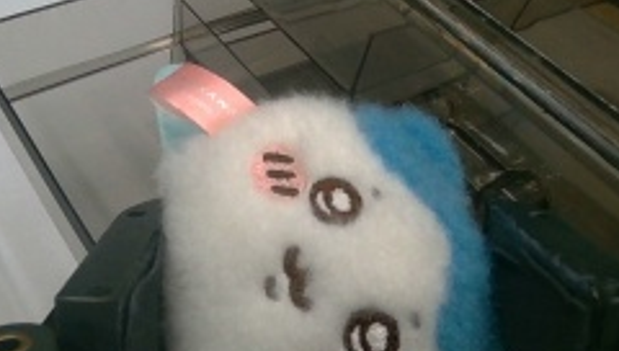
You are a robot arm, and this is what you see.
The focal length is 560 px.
**Question:** What's the z-distance of pixel column 599, row 241 from the camera? Answer in cm. Tell me briefly.
**Answer:** I'd estimate 10.3 centimetres.

**Question:** Please tell me the depth of pixel column 460, row 290 as seen from the camera. Answer in cm. Tell me briefly.
**Answer:** 8.5 centimetres, roughly.

**Question:** Depth estimate for pixel column 50, row 228, please. Answer in cm. Tell me briefly.
**Answer:** Estimated at 17.8 centimetres.

**Question:** distance from camera to pixel column 411, row 60? Answer in cm. Tell me briefly.
**Answer:** 12.2 centimetres, roughly.

